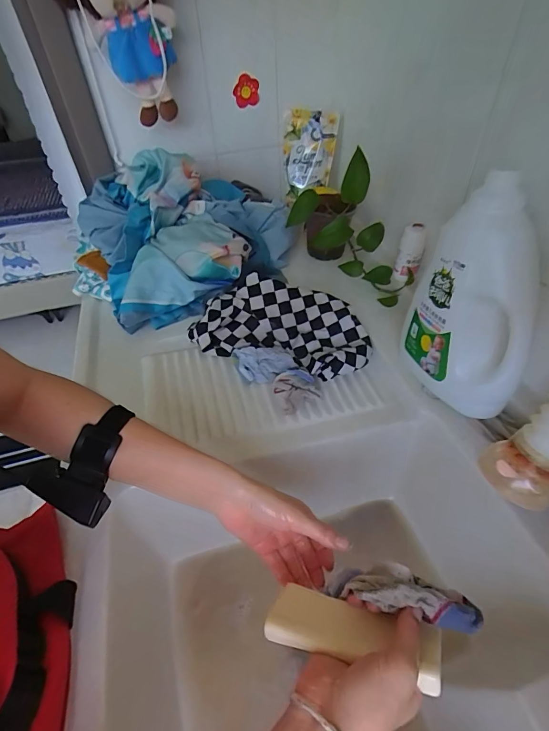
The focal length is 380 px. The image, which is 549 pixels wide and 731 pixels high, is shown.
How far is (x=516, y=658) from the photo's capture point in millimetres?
418

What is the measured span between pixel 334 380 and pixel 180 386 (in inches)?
9.27

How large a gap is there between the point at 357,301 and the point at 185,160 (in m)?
0.462

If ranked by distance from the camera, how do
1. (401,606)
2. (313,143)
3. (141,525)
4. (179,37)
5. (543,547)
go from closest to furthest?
(401,606), (543,547), (141,525), (179,37), (313,143)

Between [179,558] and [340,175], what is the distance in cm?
102.5

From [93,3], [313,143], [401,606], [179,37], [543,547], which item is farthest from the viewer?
[313,143]

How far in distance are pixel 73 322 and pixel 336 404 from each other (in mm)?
2362

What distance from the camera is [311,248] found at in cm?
86.0

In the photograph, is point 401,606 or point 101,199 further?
point 101,199

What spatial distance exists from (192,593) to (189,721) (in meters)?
0.127

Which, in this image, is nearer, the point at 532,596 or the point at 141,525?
the point at 532,596

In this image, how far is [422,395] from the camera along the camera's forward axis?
1.766 feet

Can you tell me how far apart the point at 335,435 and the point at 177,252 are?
1.319ft

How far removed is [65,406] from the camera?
0.342m

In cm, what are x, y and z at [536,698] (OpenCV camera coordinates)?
(21.0, 26.7, 30.6)

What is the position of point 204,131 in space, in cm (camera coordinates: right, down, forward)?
(-17.1, -57.1, 93.2)

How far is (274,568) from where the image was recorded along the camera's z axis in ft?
1.282

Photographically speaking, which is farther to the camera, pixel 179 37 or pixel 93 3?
pixel 179 37

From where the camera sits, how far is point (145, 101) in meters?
0.759

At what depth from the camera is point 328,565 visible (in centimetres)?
39.0

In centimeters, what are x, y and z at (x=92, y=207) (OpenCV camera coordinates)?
(-34.5, -30.0, 72.6)

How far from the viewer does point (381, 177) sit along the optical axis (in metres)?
0.984

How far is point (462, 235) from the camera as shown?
0.427 meters
